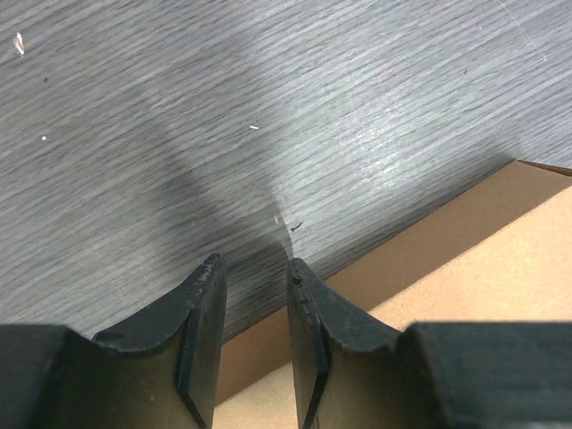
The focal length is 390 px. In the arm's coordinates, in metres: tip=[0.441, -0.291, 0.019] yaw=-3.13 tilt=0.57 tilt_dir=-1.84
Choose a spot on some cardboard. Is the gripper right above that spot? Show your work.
Cardboard: at (505, 258)
Going straight down, the gripper lands at: (255, 262)
Offset right in the image ≈ 0.084 m
Offset up in the image ≈ 0.008 m
Image right, in the arm's axes = (cos(yaw), sin(yaw)) = (cos(-3.13), sin(-3.13)) = (-1.000, -0.012)
Image up, in the arm's axes = (-sin(yaw), cos(yaw)) = (0.012, -1.000)
Move = offset right · image right + offset up · image up = 0.084 · (-1.000, -0.012) + 0.008 · (0.012, -1.000) = (-0.084, -0.009) m
Goal = tip + move = (0.441, -0.291) + (-0.084, -0.009) = (0.357, -0.300) m
Distance to move = √((-0.084)² + (-0.009)²) = 0.084 m
Lined up (within 0.02 m)? 0.084 ≥ 0.02, so no
